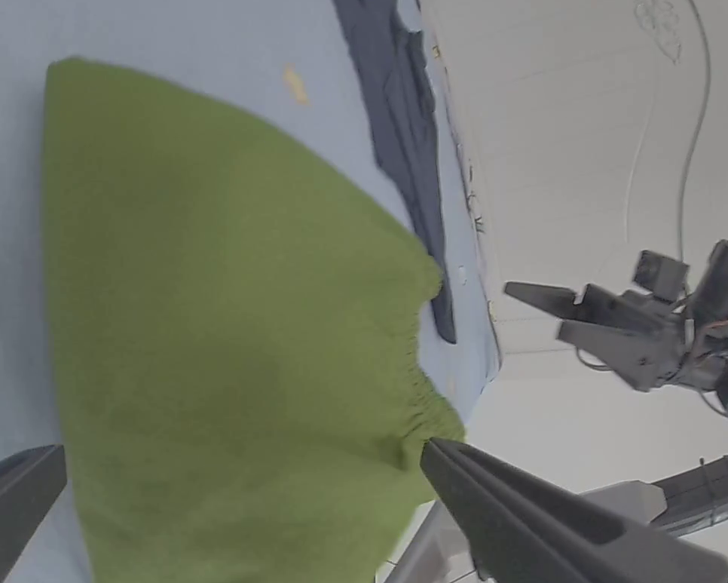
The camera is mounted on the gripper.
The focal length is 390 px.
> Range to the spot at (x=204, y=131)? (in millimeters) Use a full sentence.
Relative to the camera, the spot at (x=204, y=131) sits at a depth of 139 mm.
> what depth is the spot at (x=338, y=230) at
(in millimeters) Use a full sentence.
The distance between the lens and the spot at (x=338, y=230) is 212 mm.
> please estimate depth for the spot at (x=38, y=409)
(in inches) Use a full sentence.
The estimated depth of the spot at (x=38, y=409) from the camera is 3.9 in.
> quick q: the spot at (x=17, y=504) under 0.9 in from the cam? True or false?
false
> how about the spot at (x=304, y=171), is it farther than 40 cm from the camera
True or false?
false
